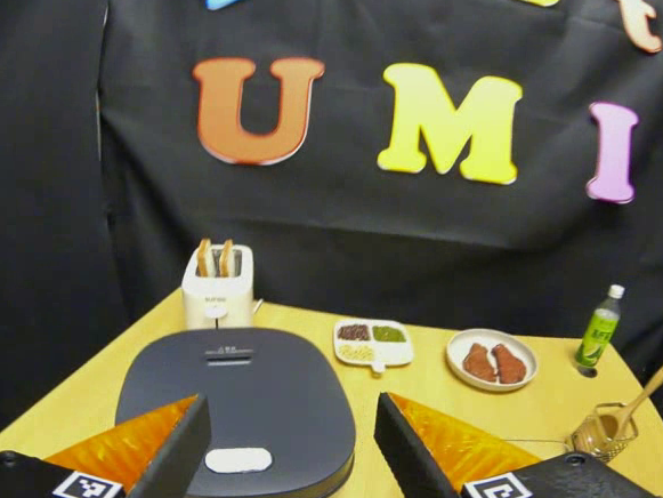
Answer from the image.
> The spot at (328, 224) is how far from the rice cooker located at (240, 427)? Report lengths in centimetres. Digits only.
69
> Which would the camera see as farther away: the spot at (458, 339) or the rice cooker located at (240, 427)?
spot at (458, 339)
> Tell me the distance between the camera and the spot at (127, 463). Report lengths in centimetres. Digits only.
8
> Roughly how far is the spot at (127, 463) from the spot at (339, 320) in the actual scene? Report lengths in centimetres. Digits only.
74
